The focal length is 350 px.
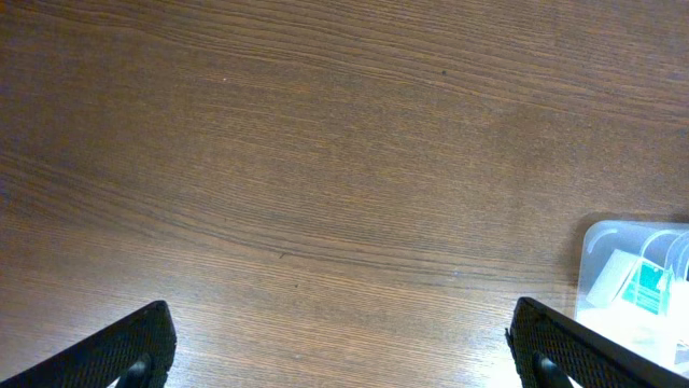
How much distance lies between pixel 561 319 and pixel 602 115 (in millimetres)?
293

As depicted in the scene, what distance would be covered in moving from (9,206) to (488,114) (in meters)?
0.43

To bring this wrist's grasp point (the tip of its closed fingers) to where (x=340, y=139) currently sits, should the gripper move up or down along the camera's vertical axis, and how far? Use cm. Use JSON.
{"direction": "up", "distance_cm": 8.1}

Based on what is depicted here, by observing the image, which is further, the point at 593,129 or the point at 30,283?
the point at 30,283

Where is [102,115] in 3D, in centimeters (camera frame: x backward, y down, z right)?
(-30.3, -6.9, -21.3)

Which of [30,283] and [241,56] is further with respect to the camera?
[30,283]

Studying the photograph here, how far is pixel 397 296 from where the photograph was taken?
31.3 cm

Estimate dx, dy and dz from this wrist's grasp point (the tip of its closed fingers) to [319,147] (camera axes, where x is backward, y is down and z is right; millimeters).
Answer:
(-207, -75, -23)

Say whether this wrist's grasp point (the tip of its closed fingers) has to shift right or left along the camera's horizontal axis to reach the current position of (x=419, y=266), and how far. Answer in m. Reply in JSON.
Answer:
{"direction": "right", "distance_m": 0.066}

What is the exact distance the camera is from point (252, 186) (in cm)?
30.6

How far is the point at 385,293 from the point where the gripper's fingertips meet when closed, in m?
0.23

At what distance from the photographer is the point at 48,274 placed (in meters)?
0.32

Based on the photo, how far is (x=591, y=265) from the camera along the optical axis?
1.003ft

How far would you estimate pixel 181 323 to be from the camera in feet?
1.05

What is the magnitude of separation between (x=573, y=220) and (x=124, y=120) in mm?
403

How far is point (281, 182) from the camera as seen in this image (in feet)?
1.00

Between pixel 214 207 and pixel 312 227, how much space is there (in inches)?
3.48

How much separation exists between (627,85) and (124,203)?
448 millimetres

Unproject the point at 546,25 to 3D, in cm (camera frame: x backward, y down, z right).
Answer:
(-29.0, -14.2, 16.8)

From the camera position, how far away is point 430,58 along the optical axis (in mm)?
294

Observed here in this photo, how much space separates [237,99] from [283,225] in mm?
116

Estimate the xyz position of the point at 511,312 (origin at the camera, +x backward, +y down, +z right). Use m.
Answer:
(-0.313, 0.105, 0.149)

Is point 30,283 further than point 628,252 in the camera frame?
Yes

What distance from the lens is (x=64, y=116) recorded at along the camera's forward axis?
304 millimetres

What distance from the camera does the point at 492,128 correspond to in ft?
0.98
